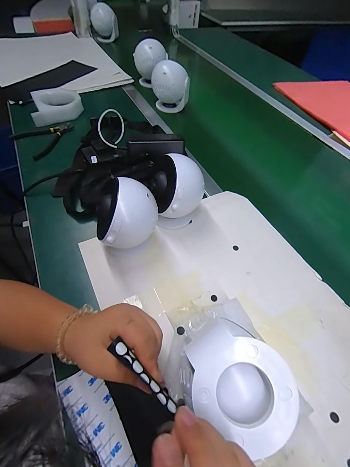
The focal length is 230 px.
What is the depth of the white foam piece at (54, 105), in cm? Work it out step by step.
Edge pixels: (30, 114), (81, 114)
Physical size ≈ 14.1 cm
Apparent size = 81 - 30 = 51 px
Depth = focal length * physical size / apparent size = 230 * 14.1 / 51 = 63.6 cm
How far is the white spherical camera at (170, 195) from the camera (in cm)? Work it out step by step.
Edge pixels: (174, 153), (174, 228)
Physical size ≈ 13.4 cm
Apparent size = 228 - 153 = 75 px
Depth = focal length * physical size / apparent size = 230 * 13.4 / 75 = 41.1 cm
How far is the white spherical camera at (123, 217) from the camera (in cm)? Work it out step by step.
Edge pixels: (125, 177), (125, 248)
Physical size ≈ 10.8 cm
Apparent size = 248 - 177 = 71 px
Depth = focal length * physical size / apparent size = 230 * 10.8 / 71 = 35.0 cm
